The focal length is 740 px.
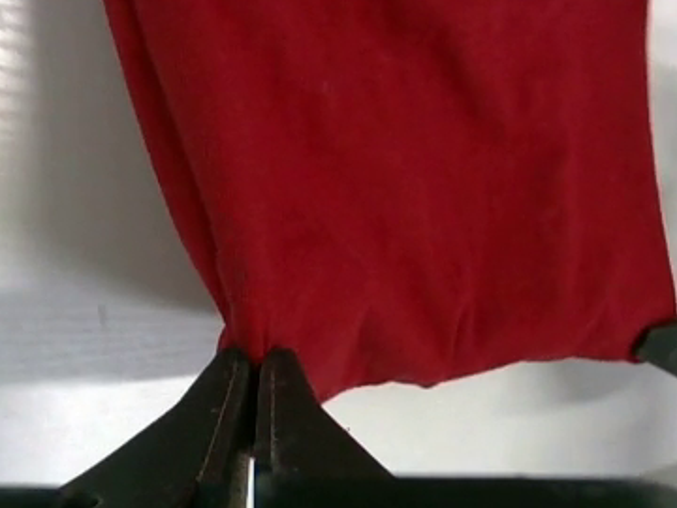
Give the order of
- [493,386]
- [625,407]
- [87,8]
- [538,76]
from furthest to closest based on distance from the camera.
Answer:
[625,407]
[493,386]
[538,76]
[87,8]

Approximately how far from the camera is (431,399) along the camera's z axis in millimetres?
284

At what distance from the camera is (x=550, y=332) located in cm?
28.4

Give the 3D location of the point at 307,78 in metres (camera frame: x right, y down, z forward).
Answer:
(-0.009, -0.050, 0.211)

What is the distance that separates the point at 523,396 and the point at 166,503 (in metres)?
0.270

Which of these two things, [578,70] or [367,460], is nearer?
[367,460]

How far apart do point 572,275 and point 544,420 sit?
0.273ft

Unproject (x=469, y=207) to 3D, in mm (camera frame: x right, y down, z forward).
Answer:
(45, -16, 261)

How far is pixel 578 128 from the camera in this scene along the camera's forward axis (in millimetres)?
283

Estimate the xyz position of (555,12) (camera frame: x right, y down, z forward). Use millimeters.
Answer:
(77, -86, 270)

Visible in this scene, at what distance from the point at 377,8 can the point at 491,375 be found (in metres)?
0.155

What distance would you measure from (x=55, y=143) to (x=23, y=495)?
6.41 inches

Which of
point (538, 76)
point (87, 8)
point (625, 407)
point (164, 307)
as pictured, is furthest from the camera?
point (625, 407)

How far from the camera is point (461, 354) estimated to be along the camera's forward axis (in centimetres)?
26.9

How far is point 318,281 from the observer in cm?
21.4

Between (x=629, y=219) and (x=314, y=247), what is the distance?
0.492ft

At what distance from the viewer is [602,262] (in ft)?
0.961

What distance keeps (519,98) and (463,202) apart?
4.2 cm

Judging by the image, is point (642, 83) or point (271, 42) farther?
point (642, 83)

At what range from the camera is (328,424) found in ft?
0.322

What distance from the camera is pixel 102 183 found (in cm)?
18.9

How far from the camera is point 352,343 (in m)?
0.228

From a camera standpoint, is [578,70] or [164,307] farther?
[578,70]
